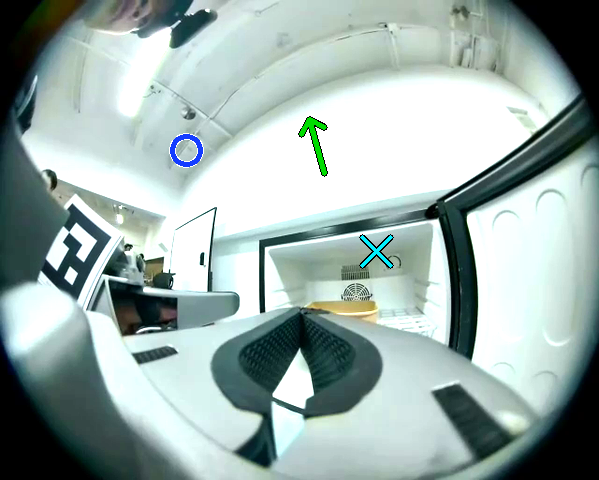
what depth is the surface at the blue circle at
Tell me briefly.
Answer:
1799 mm.
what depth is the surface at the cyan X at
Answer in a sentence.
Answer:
It's 361 mm away.
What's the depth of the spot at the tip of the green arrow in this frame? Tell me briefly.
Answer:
Estimated at 1038 mm.
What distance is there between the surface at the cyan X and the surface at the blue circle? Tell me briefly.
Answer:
~3012 mm
